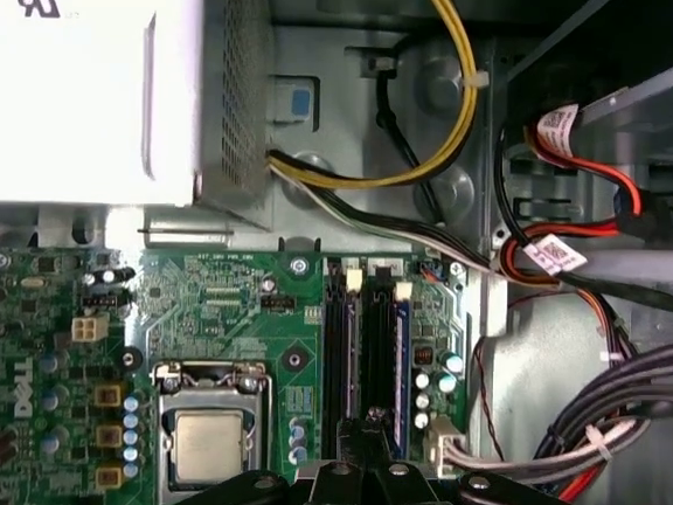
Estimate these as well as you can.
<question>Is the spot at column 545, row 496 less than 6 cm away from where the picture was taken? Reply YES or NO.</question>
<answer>NO</answer>
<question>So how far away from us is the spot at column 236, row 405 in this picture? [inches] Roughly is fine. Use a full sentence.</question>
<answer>Seen from the camera, the spot at column 236, row 405 lies at a depth of 8 in.</answer>
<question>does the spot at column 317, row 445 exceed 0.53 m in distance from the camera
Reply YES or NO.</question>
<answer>NO</answer>
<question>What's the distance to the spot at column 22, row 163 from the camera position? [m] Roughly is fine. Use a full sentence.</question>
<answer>The depth of the spot at column 22, row 163 is 0.07 m.</answer>
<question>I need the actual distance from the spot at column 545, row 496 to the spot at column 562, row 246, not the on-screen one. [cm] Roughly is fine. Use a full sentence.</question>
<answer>Going straight from the spot at column 545, row 496 to the spot at column 562, row 246 covers 7 cm.</answer>
